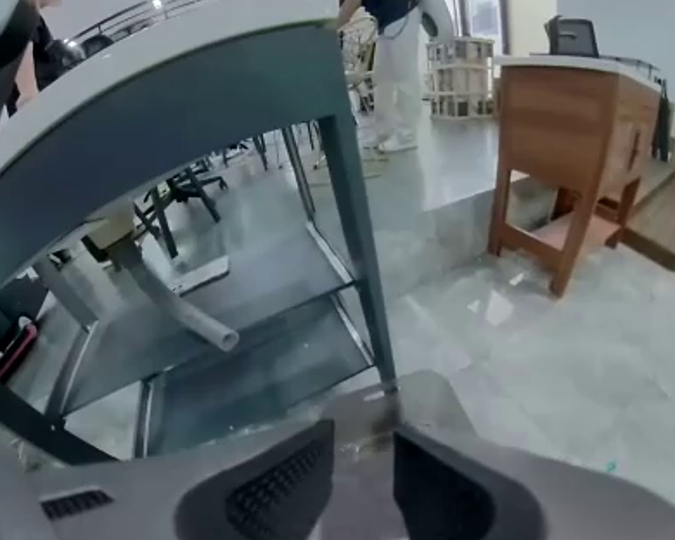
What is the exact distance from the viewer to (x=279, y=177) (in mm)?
1678

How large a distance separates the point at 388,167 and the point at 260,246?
1027 mm

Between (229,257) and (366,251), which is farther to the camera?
(229,257)

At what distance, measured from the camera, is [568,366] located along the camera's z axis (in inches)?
22.07

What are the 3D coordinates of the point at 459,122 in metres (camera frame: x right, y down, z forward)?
(1.241, -1.597, 2.408)

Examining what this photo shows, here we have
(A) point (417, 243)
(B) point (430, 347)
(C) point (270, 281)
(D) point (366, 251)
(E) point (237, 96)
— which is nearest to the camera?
(E) point (237, 96)

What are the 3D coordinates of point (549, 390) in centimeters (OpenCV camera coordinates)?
(57.7, 32.3, 53.0)

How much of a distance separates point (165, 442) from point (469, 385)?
0.822m

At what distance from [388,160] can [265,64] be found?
56.94 inches

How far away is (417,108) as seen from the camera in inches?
59.40

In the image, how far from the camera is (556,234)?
861 mm

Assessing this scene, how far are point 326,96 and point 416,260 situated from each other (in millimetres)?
778

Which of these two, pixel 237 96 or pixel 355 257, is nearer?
pixel 237 96

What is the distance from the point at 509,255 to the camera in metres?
1.001

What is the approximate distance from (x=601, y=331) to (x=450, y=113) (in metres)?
2.787

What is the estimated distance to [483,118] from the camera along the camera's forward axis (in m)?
2.505

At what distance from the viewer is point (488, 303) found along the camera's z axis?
82.4cm

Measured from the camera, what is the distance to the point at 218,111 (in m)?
0.190

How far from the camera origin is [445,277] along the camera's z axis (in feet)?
3.223

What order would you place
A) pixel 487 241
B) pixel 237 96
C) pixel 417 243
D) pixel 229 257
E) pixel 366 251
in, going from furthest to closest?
pixel 487 241
pixel 417 243
pixel 229 257
pixel 366 251
pixel 237 96

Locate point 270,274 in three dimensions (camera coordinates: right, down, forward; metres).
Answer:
(-0.130, 0.008, 0.508)

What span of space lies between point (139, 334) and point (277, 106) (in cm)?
51.3

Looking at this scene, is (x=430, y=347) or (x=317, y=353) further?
(x=430, y=347)
